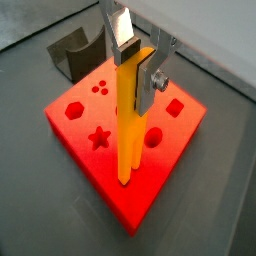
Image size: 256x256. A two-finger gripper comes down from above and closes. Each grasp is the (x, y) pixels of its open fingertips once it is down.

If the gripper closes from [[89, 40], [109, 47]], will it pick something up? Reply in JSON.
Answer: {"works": true}

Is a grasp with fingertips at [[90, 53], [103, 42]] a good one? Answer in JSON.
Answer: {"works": false, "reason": "too_narrow"}

